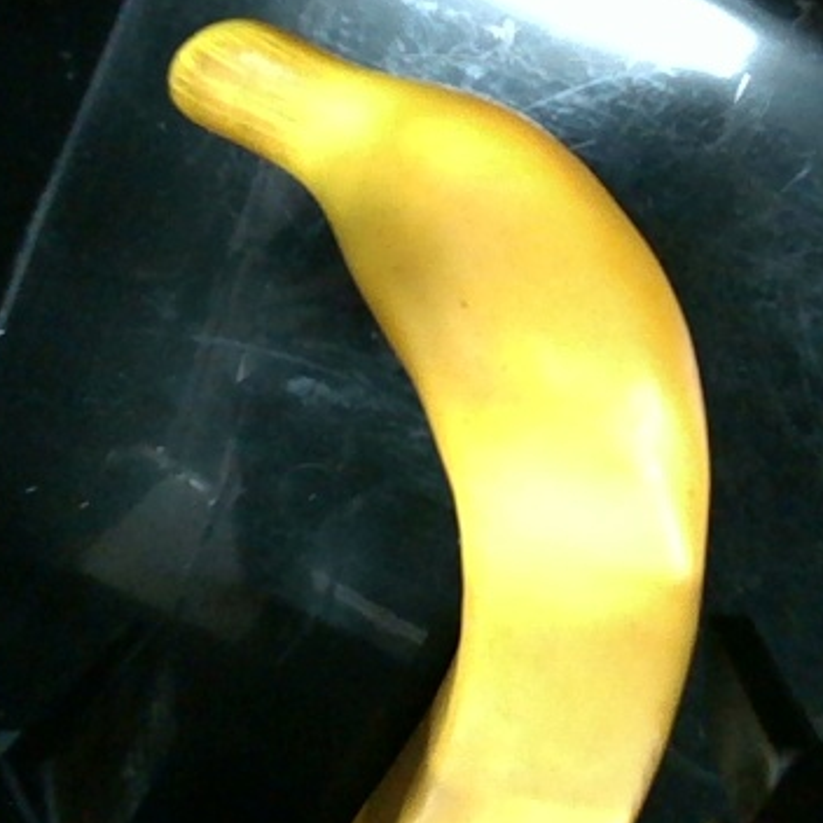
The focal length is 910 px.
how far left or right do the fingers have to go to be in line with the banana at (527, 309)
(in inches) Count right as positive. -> 0.5
